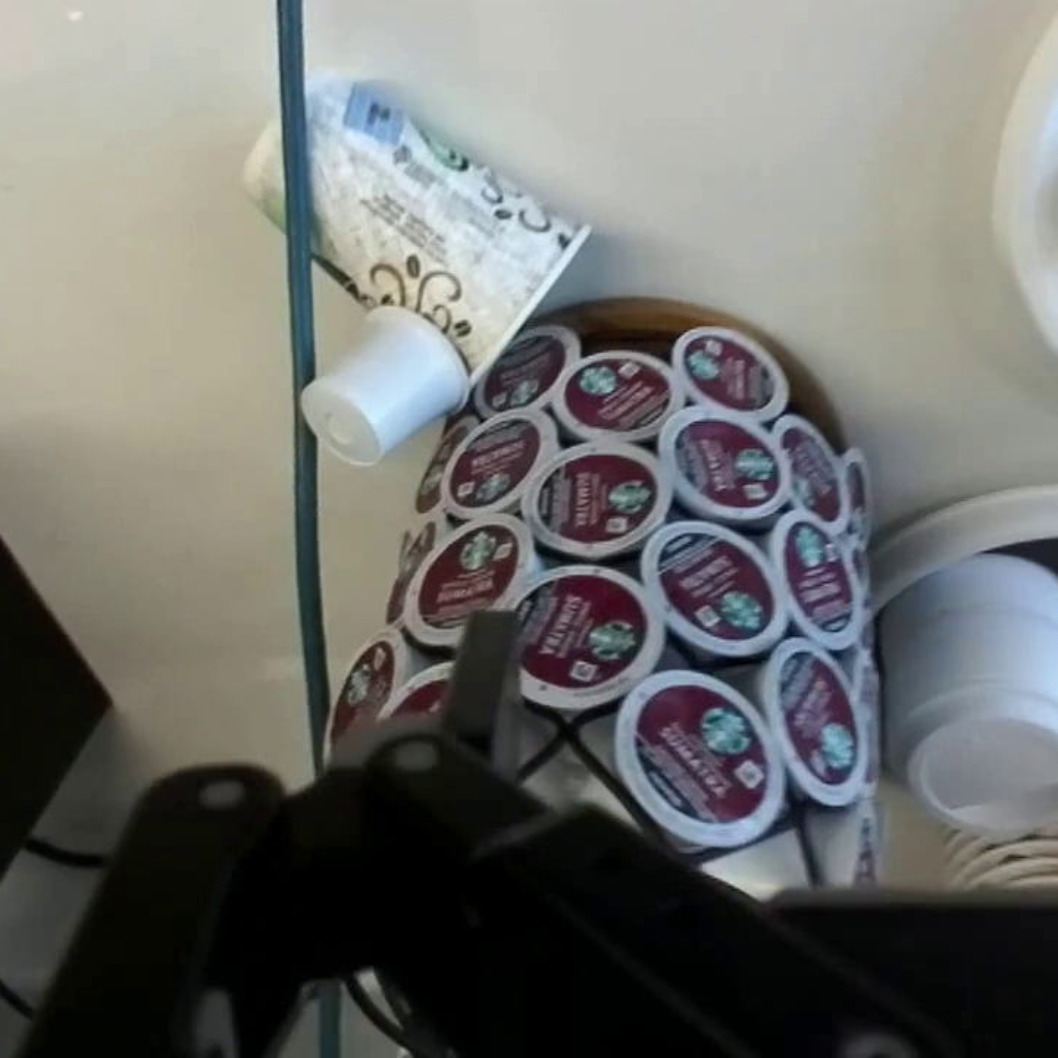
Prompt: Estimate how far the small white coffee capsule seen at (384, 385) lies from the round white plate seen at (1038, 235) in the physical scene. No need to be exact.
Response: 26 cm.

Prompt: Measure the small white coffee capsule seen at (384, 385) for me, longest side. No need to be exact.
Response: 6 cm.

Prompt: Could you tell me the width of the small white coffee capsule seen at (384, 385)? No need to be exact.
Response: 4 cm.

